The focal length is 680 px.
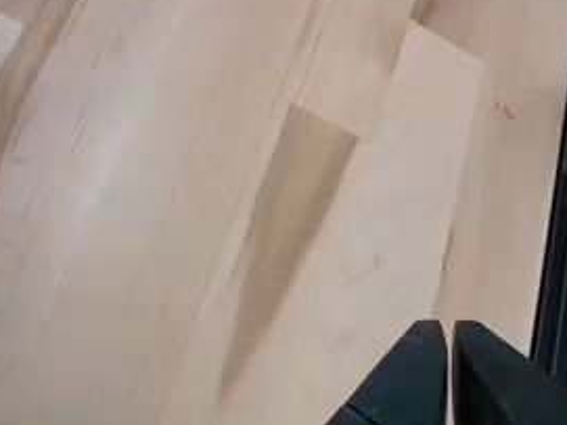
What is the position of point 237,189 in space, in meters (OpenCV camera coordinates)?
(-0.016, -0.008, 0.257)

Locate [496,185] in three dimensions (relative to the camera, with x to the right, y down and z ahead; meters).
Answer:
(0.098, -0.012, 0.300)

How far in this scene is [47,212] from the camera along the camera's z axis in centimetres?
23.2

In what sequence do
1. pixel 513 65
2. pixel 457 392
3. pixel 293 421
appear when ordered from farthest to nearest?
pixel 513 65, pixel 293 421, pixel 457 392

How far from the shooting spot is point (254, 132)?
266 millimetres

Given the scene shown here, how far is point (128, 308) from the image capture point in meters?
0.23

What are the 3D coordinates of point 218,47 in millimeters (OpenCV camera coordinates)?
(-24, -64, 272)

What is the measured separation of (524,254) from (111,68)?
0.19 metres

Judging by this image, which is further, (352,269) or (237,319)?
(352,269)

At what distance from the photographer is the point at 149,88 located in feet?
0.84

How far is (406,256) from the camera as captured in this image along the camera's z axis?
0.27 metres

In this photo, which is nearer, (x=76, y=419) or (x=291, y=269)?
(x=76, y=419)

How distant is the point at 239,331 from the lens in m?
0.24

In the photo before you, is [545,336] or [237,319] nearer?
[237,319]

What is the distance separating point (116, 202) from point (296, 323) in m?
0.07

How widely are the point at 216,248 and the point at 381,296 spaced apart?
0.07m

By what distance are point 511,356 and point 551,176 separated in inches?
9.91

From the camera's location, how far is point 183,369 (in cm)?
23.1

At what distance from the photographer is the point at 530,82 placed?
32.7cm

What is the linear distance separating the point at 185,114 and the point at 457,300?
0.427 ft

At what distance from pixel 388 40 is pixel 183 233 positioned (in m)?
0.13

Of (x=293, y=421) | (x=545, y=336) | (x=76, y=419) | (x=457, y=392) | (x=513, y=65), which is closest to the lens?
(x=457, y=392)

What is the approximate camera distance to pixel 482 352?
0.09 metres
